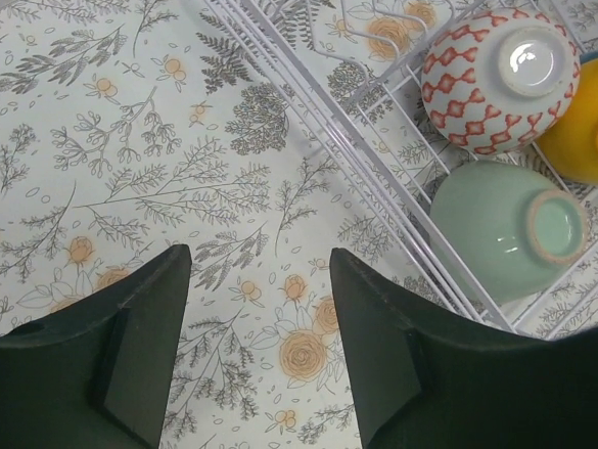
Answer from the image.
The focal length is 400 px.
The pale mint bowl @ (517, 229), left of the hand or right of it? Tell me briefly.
Going by the photo, right.
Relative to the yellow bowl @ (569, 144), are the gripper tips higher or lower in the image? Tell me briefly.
In the image, the gripper tips appear lower than the yellow bowl @ (569, 144).
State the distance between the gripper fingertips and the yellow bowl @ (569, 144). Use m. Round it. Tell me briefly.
About 0.32 m.
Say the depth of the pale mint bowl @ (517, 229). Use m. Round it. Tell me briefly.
0.28 m from the camera.
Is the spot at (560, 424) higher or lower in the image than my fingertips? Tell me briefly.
In the image, the spot at (560, 424) appears lower than the fingertips.
